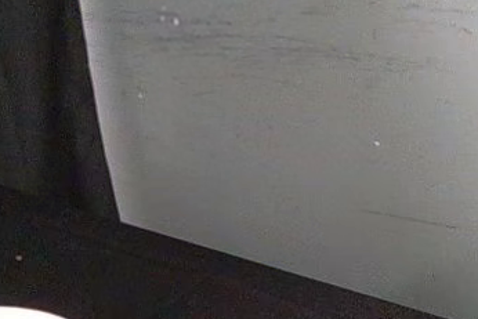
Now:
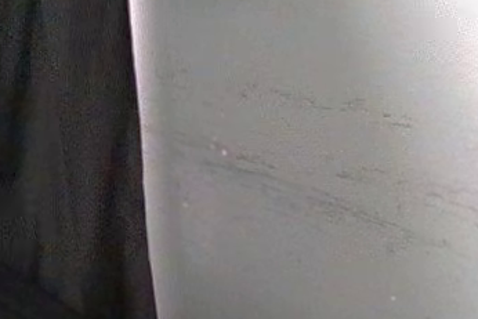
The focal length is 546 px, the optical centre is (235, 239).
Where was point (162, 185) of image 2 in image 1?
[113, 80]
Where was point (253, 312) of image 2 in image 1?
[226, 202]
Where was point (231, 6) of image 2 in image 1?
out of view
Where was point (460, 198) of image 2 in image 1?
[443, 1]
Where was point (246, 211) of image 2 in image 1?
[207, 85]
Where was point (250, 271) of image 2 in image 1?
[218, 154]
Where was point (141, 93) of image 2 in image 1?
out of view
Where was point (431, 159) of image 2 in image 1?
out of view
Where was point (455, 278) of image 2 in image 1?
[445, 100]
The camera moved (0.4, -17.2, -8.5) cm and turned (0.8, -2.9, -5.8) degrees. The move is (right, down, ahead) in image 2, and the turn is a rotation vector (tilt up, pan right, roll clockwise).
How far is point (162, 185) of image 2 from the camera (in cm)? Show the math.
Same point in image 1: (113, 80)
Lens distortion: small
Corrected for the turn = (113, 80) rotated by (-0.8, 2.9, 5.8) degrees = (158, 80)
Parallax in y = 80 − 185 = -105 px
Pixels from centre = 80 − 239 = -159 px
Depth = (focal length × move down − pixels from centre × move ahead) / parallax = (546 × (-17.2) − (-159) × (-8.5)) / (-105) = (-9391.2 − 1351.5) / (-105) = -10742.7 / (-105) = 102.3 cm
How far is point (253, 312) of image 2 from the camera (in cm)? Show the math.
Same point in image 1: (226, 202)
Lens distortion: small
Corrected for the turn = (226, 202) rotated by (-0.8, 2.9, 5.8) degrees = (257, 210)
Parallax in y = 210 − 312 = -102 px
Pixels from centre = 210 − 239 = -29 px
Depth = (focal length × move down − pixels from centre × move ahead) / parallax = (546 × (-17.2) − (-29) × (-8.5)) / (-102) = (-9391.2 − 246.5) / (-102) = -9637.7 / (-102) = 94.5 cm
